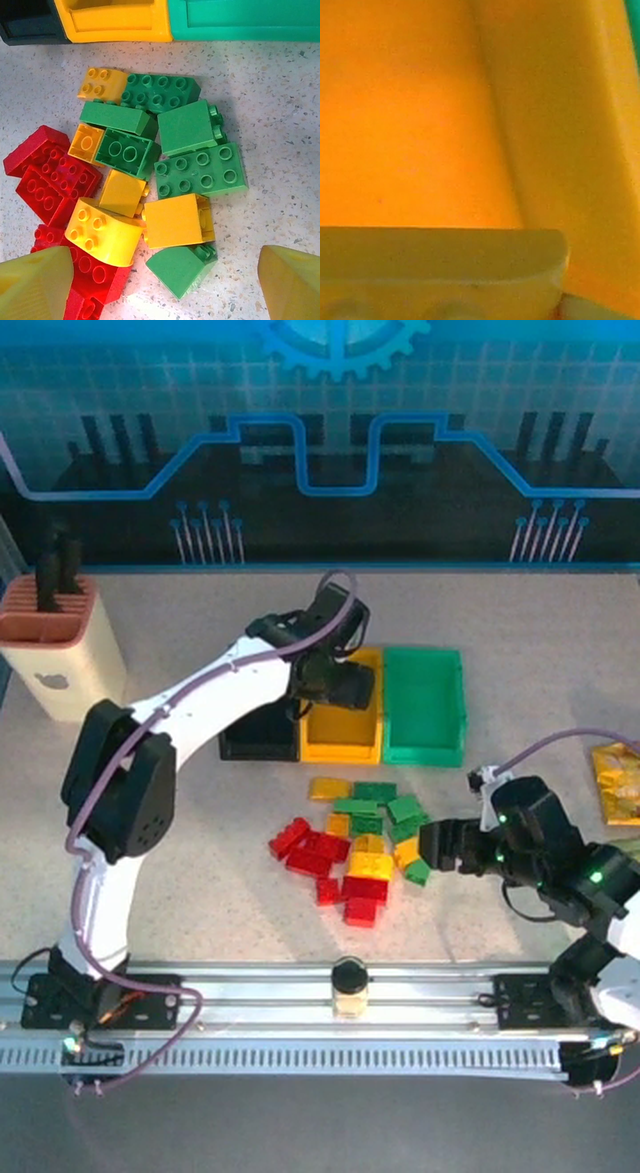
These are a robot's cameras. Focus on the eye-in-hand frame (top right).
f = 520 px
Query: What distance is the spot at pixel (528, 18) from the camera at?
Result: 0.150 m
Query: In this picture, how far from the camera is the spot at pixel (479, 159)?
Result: 0.192 m
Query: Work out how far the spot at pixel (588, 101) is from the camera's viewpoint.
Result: 0.132 m
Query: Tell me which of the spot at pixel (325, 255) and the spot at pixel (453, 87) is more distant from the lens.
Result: the spot at pixel (453, 87)
